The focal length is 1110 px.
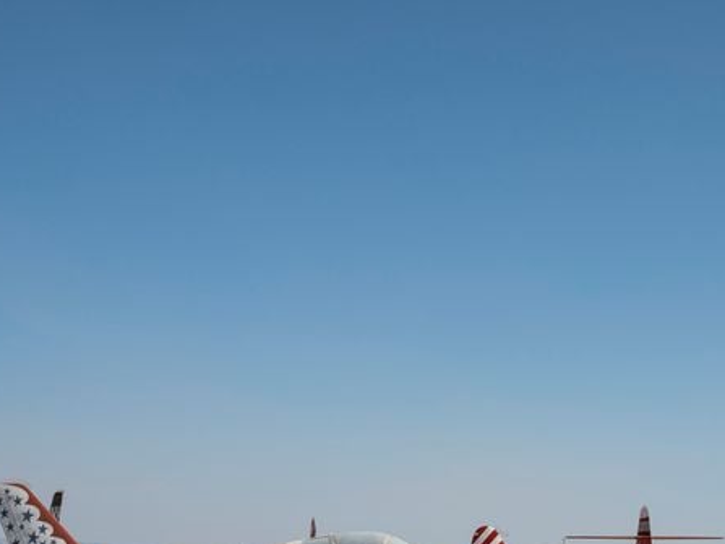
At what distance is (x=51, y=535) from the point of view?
2489cm

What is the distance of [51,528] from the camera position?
25.0 meters

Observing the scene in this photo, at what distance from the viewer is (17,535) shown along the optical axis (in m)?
25.1

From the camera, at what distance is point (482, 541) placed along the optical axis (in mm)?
36427

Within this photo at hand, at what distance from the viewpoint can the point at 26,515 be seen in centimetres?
2500
